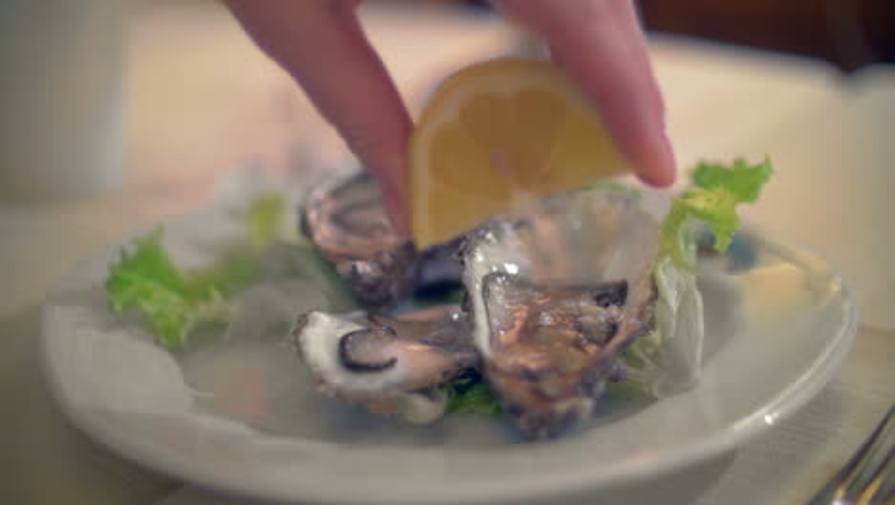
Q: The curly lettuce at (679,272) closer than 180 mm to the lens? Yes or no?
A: No.
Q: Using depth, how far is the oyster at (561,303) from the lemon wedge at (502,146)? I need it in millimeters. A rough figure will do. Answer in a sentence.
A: My estimate is 48 mm.
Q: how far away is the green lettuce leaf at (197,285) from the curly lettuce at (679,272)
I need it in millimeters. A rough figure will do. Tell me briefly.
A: Just about 147 mm.
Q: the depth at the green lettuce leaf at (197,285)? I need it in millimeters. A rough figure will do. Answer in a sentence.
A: The depth is 391 mm.
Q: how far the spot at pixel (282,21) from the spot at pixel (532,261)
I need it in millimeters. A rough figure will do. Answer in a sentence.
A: I'd say 113 mm.
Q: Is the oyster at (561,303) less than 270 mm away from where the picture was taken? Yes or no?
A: No.
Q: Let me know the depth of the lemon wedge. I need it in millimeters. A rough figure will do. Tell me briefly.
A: About 335 mm.
